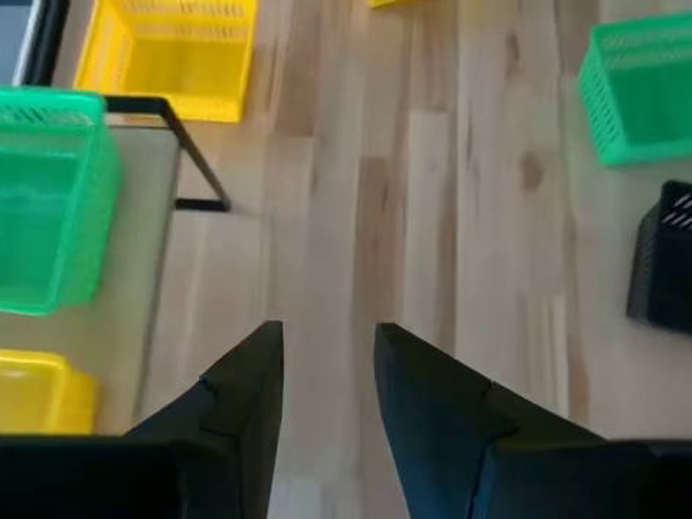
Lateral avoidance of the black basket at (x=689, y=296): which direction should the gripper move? Left.
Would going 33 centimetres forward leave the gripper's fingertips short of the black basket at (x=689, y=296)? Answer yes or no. No.
